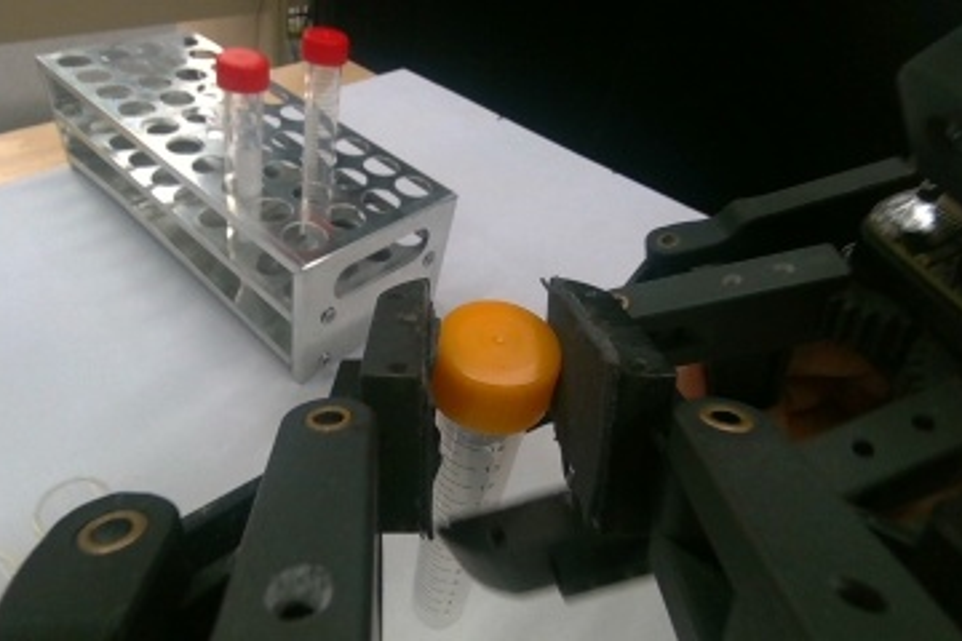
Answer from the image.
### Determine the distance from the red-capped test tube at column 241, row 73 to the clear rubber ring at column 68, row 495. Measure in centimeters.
Just about 18.0cm.

